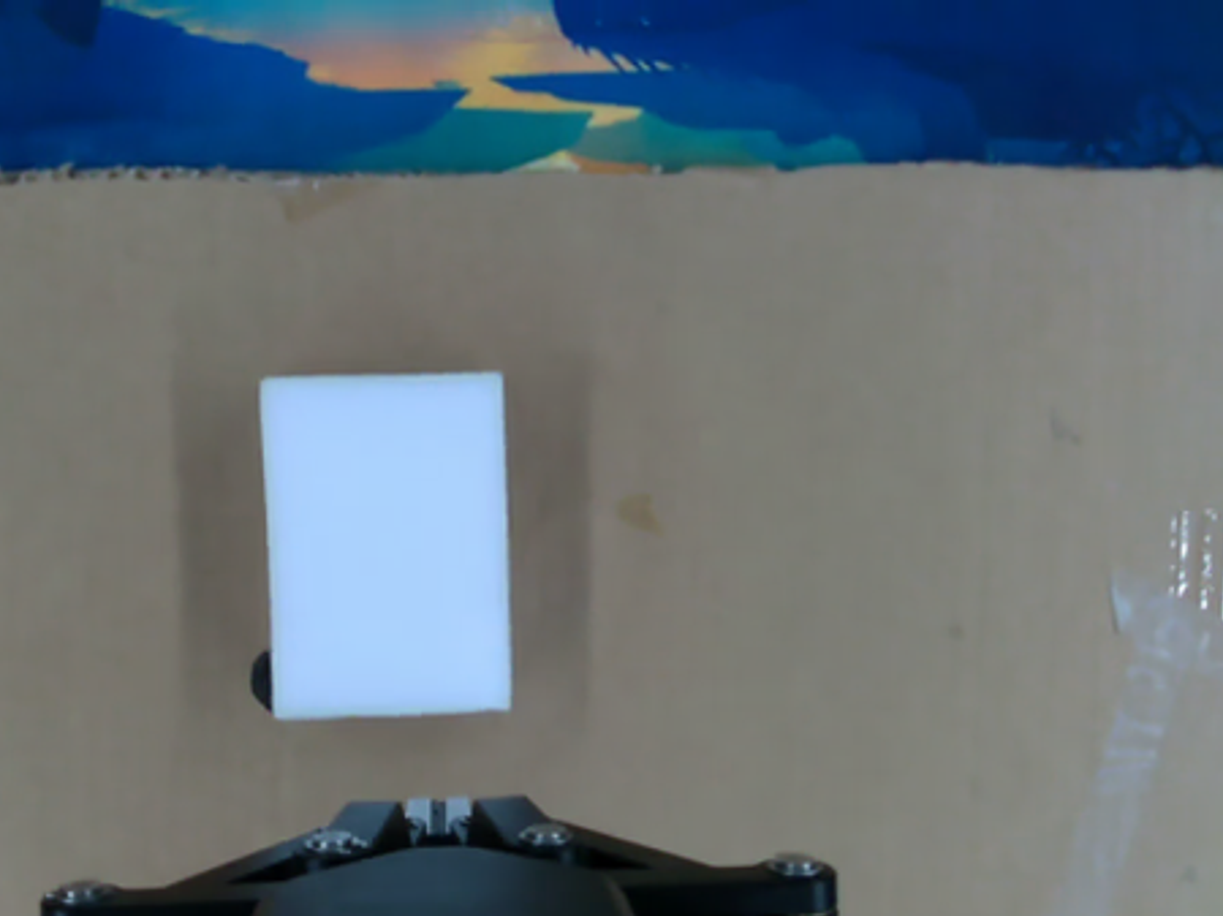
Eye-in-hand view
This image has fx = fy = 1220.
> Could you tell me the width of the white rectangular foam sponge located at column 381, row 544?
~6.7 cm
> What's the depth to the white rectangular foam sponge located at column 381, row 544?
~34.8 cm
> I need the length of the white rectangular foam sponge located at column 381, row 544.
~9.8 cm
